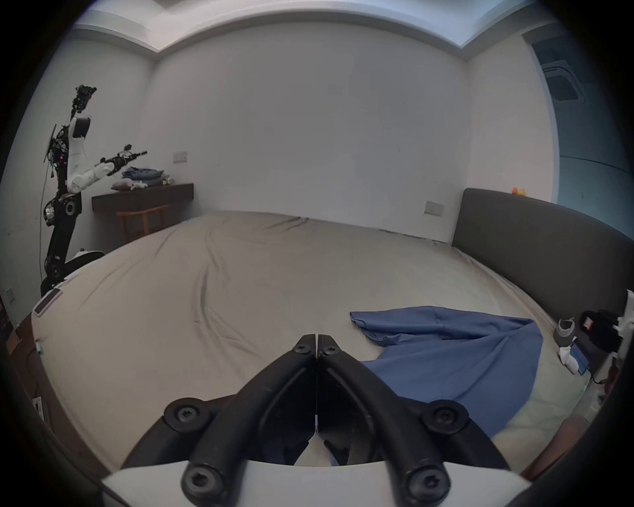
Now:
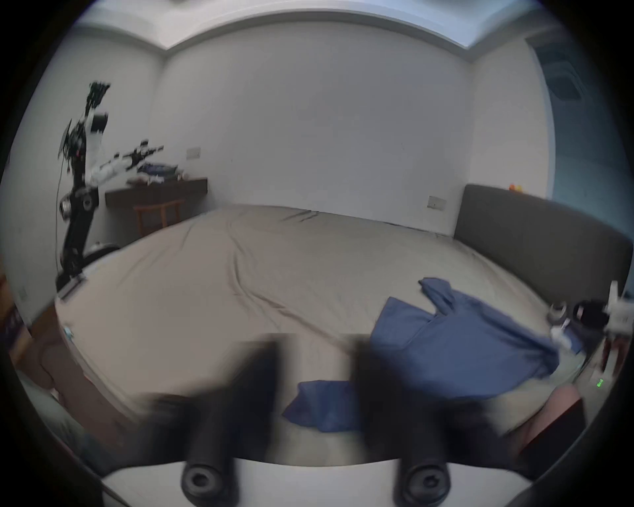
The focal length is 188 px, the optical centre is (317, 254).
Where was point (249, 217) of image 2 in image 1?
[233, 225]
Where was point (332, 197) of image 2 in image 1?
[323, 203]
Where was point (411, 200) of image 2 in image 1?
[407, 206]
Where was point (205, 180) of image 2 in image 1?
[191, 185]
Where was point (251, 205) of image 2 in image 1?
[237, 212]
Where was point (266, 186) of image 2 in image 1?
[253, 192]
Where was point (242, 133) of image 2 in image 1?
[229, 136]
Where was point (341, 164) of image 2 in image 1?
[332, 168]
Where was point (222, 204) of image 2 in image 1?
[207, 210]
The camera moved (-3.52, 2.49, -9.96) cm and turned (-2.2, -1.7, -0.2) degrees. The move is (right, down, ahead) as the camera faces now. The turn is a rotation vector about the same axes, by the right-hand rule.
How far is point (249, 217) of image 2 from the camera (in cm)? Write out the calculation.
Match in image 1: (233, 225)
Lens distortion: too large to triangulate
Estimated depth ≈ 114.8 cm
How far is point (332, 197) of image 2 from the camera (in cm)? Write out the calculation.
Match in image 1: (323, 203)
Lens distortion: small
Corrected for the turn = (323, 203) rotated by (2.2, 1.7, 0.2) degrees = (329, 195)
Disparity in x = 329 - 332 = -3 px, too small to triangulate
Estimated depth ≈ 140.7 cm
